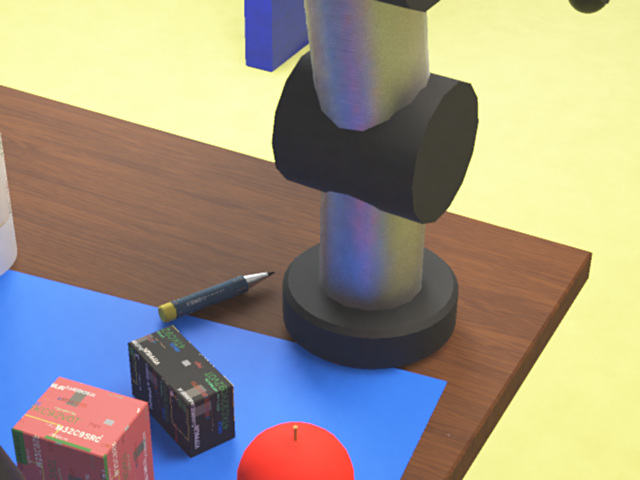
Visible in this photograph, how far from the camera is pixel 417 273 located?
0.923m

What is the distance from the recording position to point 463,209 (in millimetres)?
2418

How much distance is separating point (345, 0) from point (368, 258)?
0.202 m

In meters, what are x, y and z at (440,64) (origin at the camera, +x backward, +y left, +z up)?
(-2.928, -0.273, 0.398)

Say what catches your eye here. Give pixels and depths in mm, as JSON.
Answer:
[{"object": "box", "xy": [182, 390], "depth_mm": 825}]

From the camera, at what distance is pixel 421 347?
91.5cm

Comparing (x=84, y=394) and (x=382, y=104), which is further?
(x=382, y=104)

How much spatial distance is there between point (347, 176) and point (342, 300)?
0.364 ft

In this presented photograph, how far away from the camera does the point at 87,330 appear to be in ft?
3.121

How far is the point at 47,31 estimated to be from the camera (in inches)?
120.20

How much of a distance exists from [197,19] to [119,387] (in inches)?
91.15

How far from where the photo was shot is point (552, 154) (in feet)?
8.509

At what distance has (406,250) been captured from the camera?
0.898m

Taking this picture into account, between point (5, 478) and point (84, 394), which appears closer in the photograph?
point (5, 478)

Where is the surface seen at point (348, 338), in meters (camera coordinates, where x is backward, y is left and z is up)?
(-0.900, -0.020, -0.069)

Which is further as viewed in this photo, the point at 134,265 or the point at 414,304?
the point at 134,265

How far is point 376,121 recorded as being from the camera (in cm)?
82.6

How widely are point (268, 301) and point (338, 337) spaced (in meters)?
0.100
